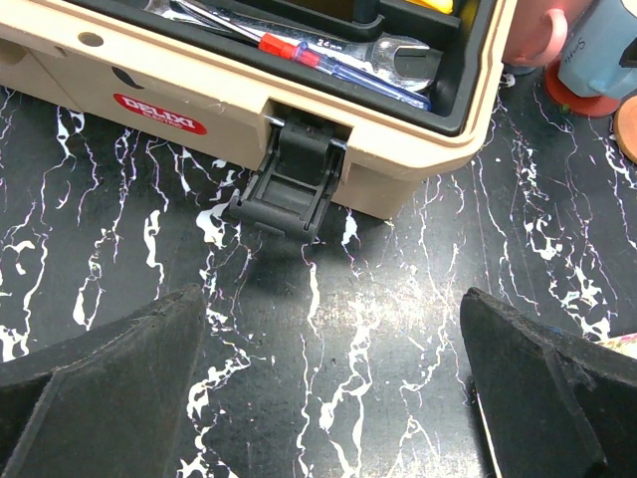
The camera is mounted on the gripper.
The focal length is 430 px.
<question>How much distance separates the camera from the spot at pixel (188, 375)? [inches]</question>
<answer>5.3</answer>
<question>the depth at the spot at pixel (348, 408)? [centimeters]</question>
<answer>35.5</answer>
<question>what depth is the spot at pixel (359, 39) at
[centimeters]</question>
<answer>30.0</answer>
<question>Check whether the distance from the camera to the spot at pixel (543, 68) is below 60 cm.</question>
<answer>yes</answer>
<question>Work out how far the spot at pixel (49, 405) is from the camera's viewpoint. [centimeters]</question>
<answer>7.0</answer>
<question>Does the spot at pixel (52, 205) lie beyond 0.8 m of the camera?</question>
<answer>no</answer>
